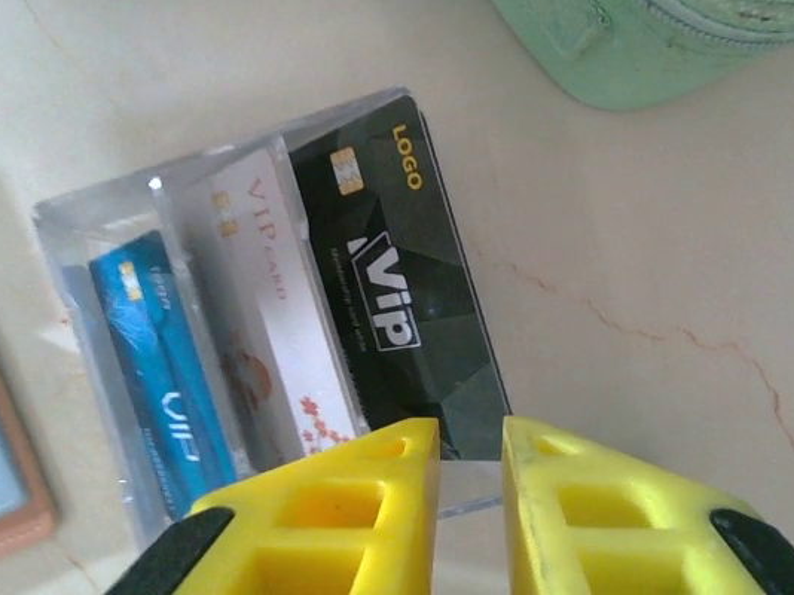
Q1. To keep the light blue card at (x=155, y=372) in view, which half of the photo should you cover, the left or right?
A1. right

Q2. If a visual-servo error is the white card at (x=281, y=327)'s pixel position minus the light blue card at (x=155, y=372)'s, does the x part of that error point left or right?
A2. right

